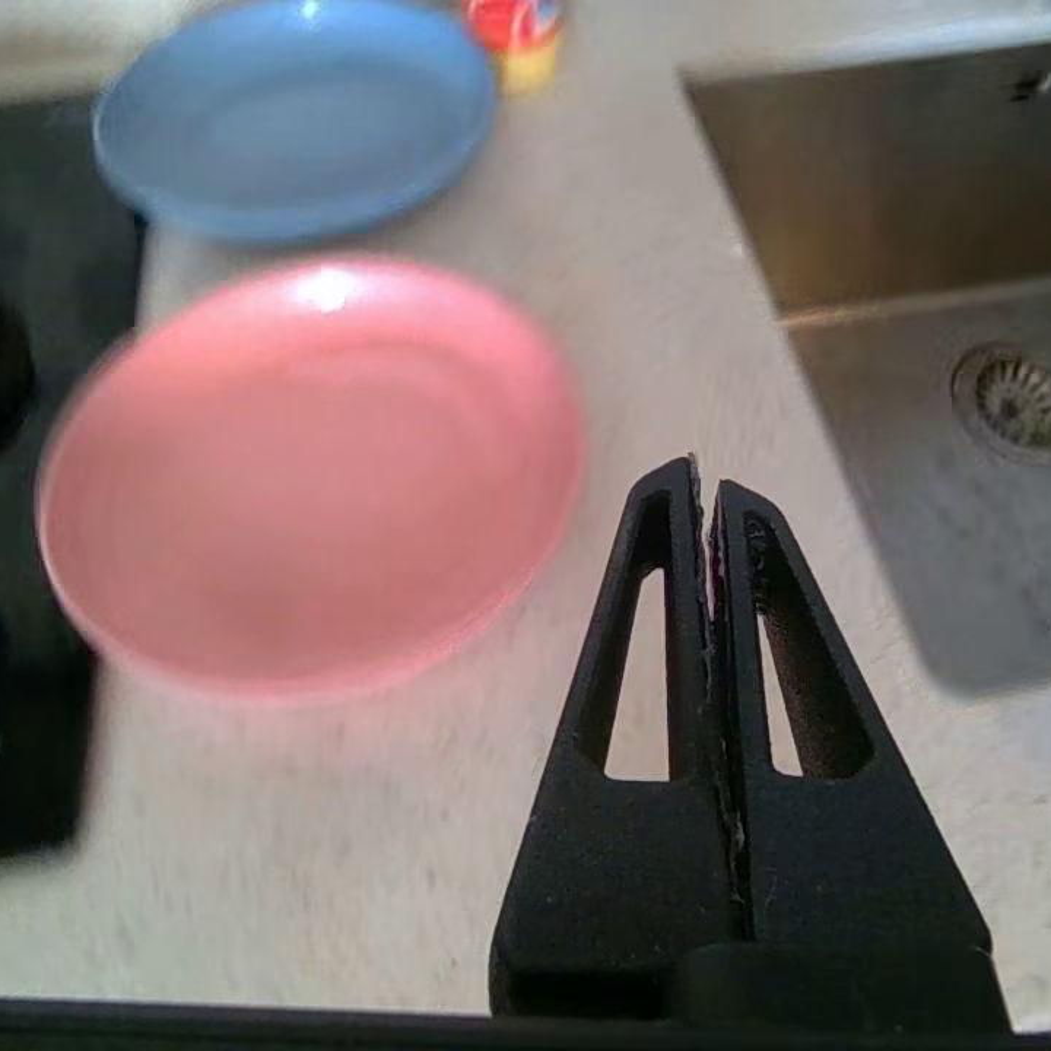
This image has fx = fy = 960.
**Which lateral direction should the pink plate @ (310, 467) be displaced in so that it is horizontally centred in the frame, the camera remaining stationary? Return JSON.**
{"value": "right"}

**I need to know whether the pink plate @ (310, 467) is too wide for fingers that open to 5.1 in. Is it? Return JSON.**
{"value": true}

